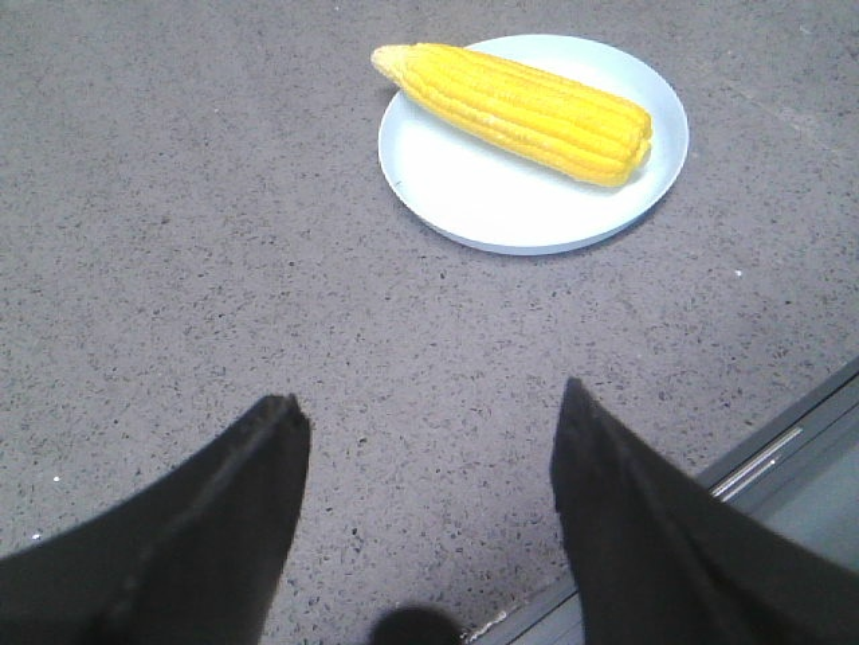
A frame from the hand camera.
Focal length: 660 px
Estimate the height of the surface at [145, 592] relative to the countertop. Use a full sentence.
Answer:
Measured up from the countertop, the surface at [145, 592] is at 223 mm.
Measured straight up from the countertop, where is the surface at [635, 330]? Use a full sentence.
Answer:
Measured up from the countertop, the surface at [635, 330] is at 0 mm.
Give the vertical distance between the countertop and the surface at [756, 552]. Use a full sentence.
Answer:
Relative to the countertop, the height of the surface at [756, 552] is 214 mm.
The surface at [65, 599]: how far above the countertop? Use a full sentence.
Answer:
The surface at [65, 599] is 229 mm above the countertop.
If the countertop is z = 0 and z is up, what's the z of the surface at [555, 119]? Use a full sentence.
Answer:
Relative to the countertop, the height of the surface at [555, 119] is 43 mm.
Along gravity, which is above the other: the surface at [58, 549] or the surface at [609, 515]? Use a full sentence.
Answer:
Of the surface at [58, 549] and the surface at [609, 515], the surface at [58, 549] is higher.
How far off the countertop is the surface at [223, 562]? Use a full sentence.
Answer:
The surface at [223, 562] is 206 mm above the countertop.
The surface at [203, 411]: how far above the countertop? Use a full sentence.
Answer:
The surface at [203, 411] is 0 mm above the countertop.
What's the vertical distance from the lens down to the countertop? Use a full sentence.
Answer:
The camera is 292 mm above the countertop.
